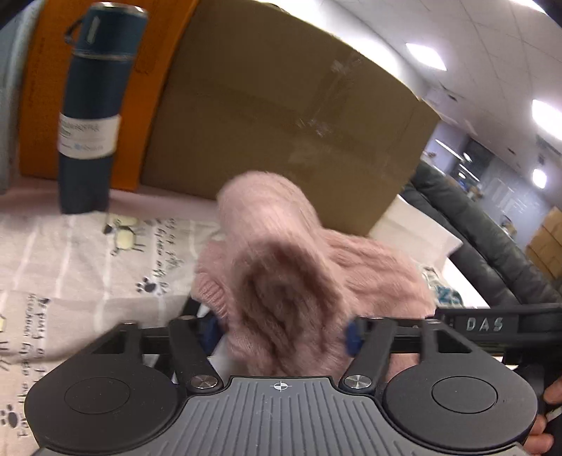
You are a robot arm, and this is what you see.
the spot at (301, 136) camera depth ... 13in
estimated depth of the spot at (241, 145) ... 13in
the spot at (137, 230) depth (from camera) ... 9in
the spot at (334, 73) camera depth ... 11in
